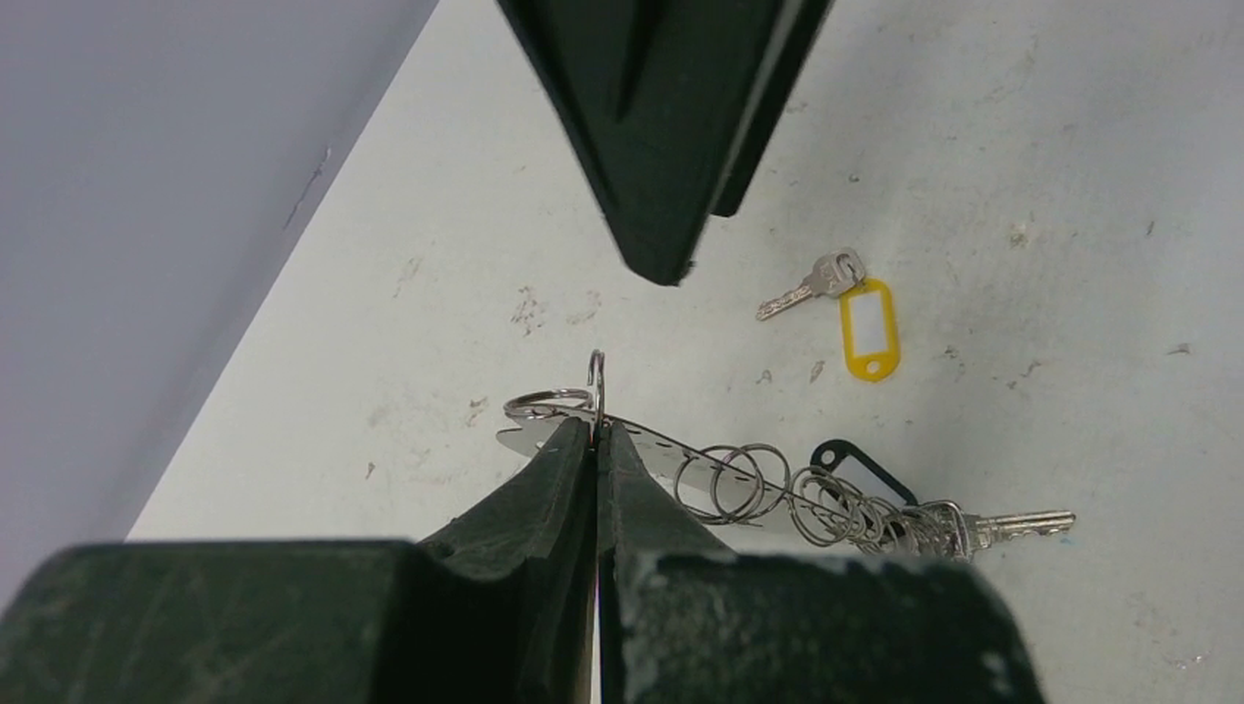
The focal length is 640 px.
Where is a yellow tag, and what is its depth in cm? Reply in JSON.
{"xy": [866, 304], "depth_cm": 28.4}
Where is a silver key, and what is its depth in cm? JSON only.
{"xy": [977, 531], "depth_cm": 22.7}
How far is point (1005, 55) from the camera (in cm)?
29.4
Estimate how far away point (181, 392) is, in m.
0.622
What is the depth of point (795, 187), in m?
0.330
